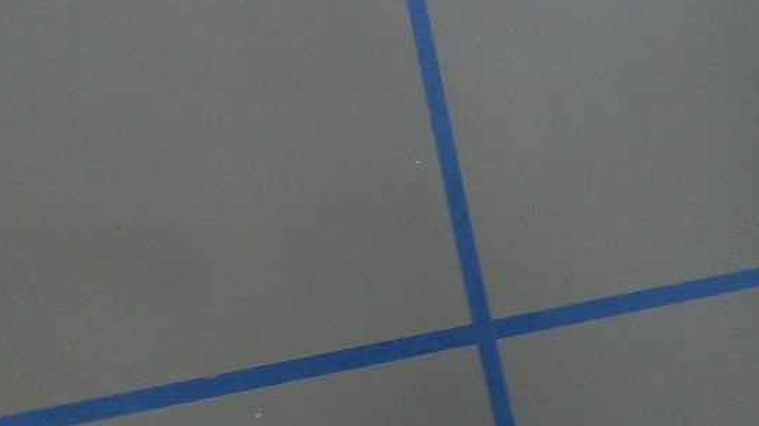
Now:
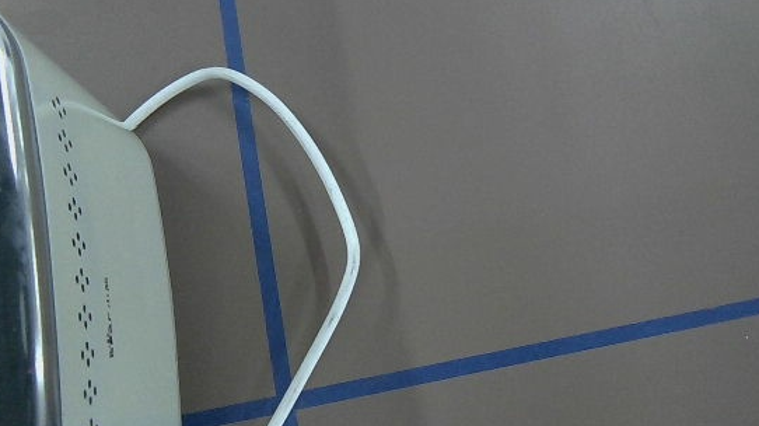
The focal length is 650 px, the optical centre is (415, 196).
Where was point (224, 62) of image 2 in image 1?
out of view
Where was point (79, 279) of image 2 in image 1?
out of view
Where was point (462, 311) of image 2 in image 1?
out of view
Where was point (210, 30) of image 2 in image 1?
out of view
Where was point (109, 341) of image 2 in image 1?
out of view
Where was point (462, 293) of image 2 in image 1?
out of view
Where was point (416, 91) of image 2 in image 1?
out of view
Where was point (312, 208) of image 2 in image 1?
out of view
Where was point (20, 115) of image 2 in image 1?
out of view
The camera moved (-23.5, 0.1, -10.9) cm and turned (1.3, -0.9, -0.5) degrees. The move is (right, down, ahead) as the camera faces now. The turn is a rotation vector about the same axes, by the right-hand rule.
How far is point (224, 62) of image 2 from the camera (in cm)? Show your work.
In image 1: out of view, so can't triangulate
Depth by eye ~ 41.8 cm
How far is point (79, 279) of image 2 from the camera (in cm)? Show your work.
In image 1: out of view, so can't triangulate
Depth by eye ~ 24.0 cm
